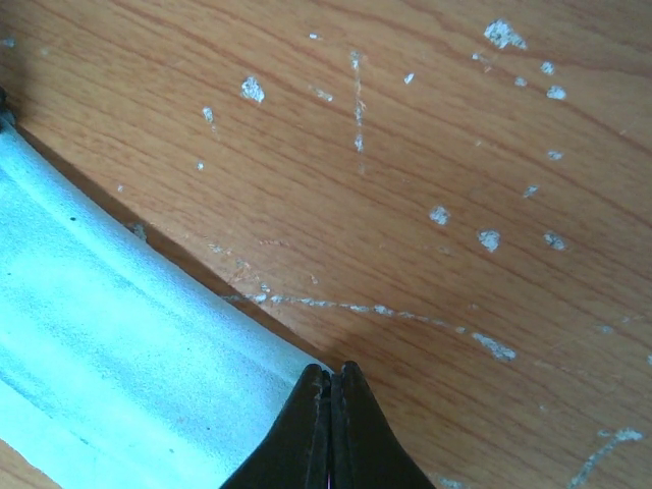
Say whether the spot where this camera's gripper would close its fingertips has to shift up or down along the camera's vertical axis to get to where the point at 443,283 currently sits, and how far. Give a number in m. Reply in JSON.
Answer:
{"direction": "up", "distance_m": 0.023}

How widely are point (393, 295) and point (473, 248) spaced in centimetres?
2.1

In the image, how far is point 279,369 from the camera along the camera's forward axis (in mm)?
98

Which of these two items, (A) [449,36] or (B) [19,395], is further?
(B) [19,395]

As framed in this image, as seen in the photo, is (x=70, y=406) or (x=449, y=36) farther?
(x=70, y=406)

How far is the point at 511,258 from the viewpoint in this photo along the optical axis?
0.088 m

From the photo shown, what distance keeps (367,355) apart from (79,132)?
0.092 metres

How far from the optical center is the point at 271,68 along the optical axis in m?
0.092

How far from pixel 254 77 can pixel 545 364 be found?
94 millimetres

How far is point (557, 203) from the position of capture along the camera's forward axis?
0.086 metres

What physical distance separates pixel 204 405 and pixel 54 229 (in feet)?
0.196

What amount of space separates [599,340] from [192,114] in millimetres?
107

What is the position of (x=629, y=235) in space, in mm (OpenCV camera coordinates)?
(65, -1, 84)

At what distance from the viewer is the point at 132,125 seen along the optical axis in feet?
0.324

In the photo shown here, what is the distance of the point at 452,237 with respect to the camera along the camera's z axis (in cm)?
9.0

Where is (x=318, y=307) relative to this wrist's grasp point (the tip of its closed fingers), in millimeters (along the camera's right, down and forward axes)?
(-3, -17, 1)

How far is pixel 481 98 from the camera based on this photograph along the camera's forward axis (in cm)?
8.6

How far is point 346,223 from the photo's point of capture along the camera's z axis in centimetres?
9.3

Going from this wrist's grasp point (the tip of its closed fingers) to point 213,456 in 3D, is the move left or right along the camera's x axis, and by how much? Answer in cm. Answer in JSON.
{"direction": "left", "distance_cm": 3.1}

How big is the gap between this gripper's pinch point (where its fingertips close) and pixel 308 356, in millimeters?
8

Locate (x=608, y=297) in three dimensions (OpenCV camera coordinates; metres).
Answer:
(0.062, 0.012, 0.086)

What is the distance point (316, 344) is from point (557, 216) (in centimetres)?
6.2

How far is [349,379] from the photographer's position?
0.266ft

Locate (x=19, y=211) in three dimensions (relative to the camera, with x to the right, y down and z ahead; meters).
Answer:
(-0.080, -0.008, 0.103)

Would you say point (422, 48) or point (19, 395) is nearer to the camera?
point (422, 48)
